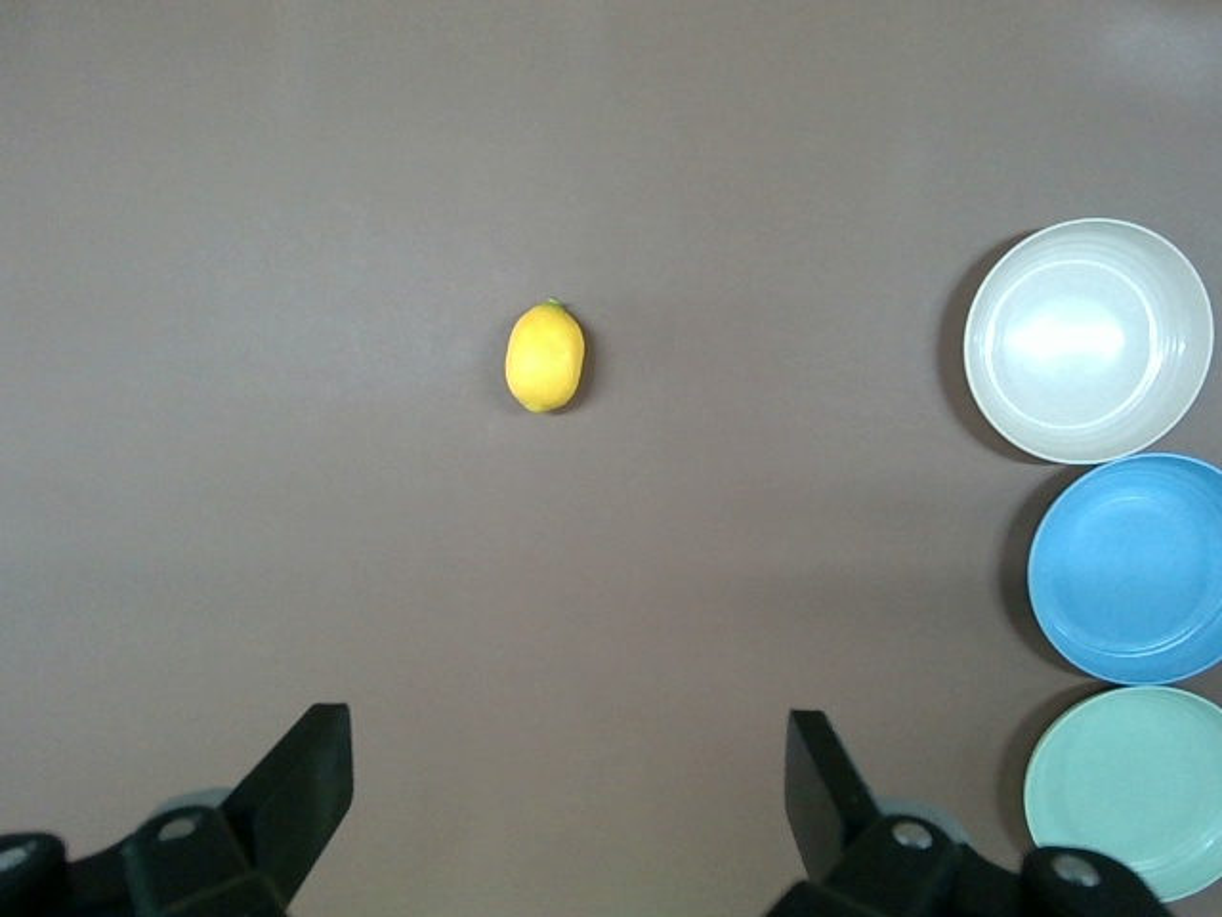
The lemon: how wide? roughly 6.1cm
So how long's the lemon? roughly 8.7cm
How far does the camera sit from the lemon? roughly 58.0cm
